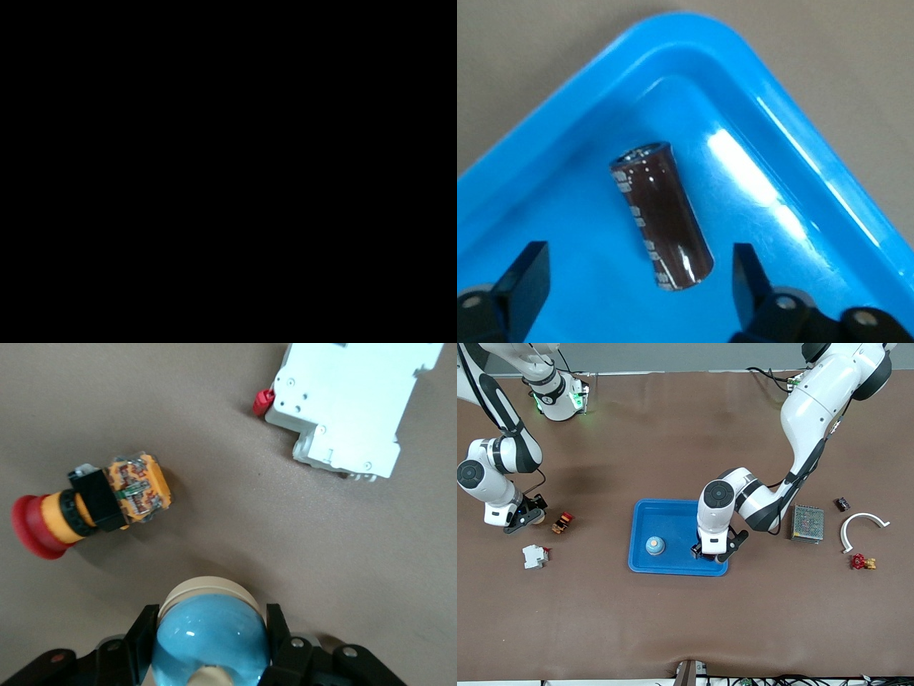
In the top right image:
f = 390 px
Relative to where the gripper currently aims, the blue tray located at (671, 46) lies 1.3 cm to the right and 9.3 cm up.
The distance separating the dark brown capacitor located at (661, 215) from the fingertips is 2.5 cm.
